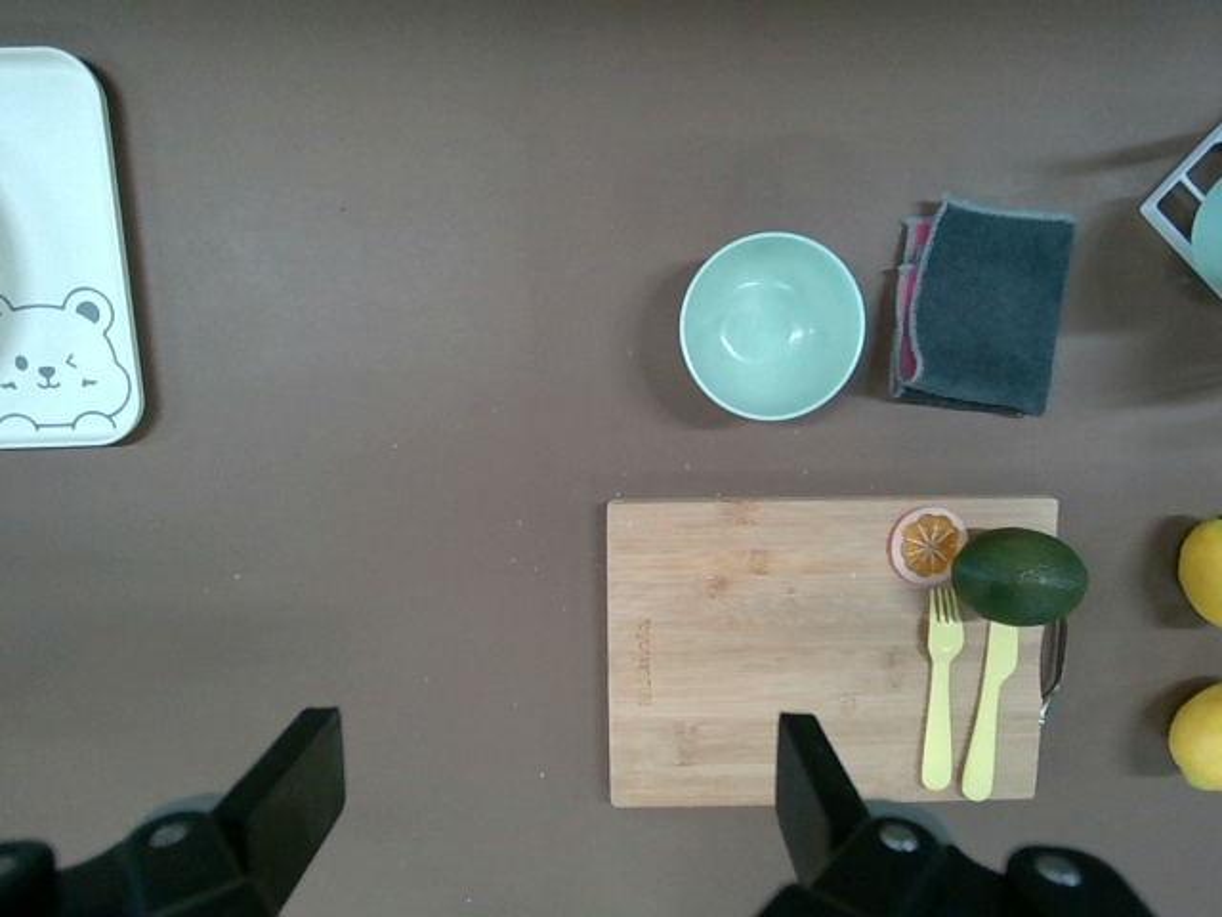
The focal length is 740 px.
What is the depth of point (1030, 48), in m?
0.51
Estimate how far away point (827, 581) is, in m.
0.54
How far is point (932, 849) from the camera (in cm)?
10.2
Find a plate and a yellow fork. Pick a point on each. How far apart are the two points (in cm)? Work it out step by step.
Plate: at (69, 362), depth: about 52.9 cm
Yellow fork: at (944, 610), depth: about 54.0 cm
Offset in the image plane: about 66.1 cm
Depth offset = 54.0 - 52.9 = 1.1 cm
Total distance = sqrt(offset in the image plane^2 + depth offset^2) = sqrt(66.1^2 + 1.1^2) = 66.1 cm
